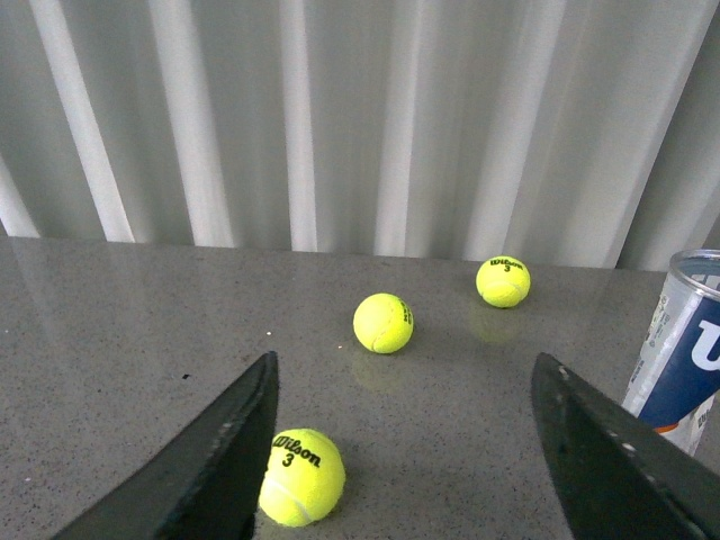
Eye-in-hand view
> What distance is the point at (632, 55) from the camera at in centimeters? Answer in a sentence.
Relative to the camera, the point at (632, 55) sits at a depth of 55.5 centimeters.
> Of the two, the point at (102, 259) and the can at pixel (682, 356), which one is farther back? Answer in a sentence.
Seen from the camera, of the point at (102, 259) and the can at pixel (682, 356) the further one is the point at (102, 259).
> Check the photo: how much farther is the point at (104, 28) than the point at (392, 447) in centimeters? Answer in a sentence.
From the camera, the point at (104, 28) is more distant than the point at (392, 447) by 15.0 centimeters.
